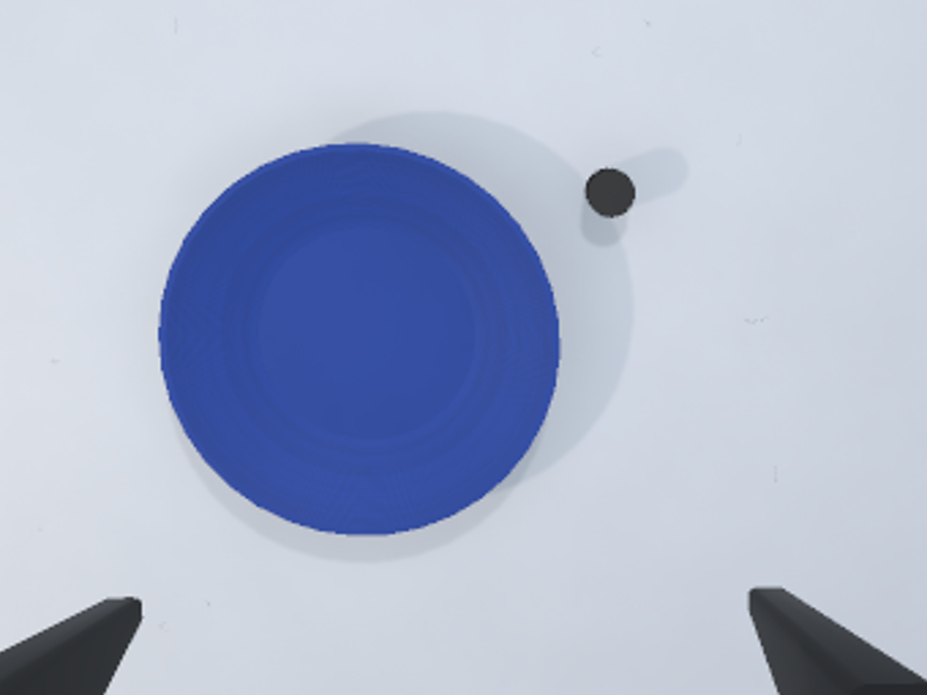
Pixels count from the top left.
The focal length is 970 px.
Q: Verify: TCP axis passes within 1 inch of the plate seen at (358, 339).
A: no
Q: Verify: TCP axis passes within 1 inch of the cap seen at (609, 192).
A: no
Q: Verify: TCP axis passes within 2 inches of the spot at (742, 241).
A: no
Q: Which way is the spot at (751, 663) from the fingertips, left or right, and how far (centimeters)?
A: 12.6 centimeters right or so.
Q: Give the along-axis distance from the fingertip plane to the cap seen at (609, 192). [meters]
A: Approx. 0.274 meters.
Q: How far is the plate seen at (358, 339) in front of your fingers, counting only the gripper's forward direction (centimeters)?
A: 29.0 centimeters.
